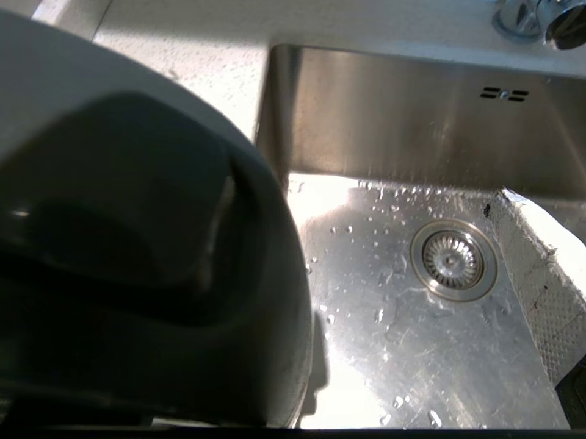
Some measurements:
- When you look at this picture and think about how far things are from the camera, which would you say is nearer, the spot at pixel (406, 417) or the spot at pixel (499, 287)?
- the spot at pixel (406, 417)
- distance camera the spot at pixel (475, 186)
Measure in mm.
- 545 mm
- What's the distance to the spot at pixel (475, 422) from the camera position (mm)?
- 428 mm
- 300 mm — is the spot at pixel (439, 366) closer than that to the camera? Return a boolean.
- false
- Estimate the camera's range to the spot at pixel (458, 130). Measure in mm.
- 461 mm
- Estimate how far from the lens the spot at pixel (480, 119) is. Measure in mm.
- 444 mm
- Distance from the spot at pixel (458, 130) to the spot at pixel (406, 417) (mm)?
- 331 mm
